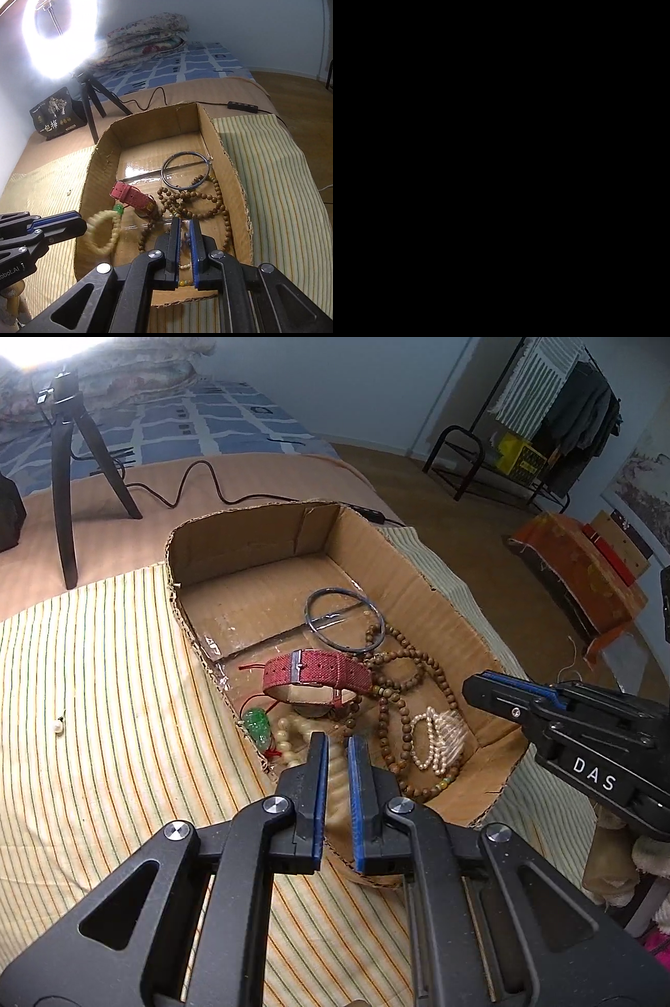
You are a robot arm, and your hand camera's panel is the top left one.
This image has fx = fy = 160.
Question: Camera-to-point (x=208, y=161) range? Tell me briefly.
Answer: Around 239mm.

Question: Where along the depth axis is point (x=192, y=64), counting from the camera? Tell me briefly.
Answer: Roughly 661mm from the viewpoint.

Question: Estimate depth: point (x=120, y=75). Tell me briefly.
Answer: Roughly 824mm.

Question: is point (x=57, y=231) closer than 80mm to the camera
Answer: No.

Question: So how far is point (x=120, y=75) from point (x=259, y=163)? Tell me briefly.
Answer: Close to 899mm.

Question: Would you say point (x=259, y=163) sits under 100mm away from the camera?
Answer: No.

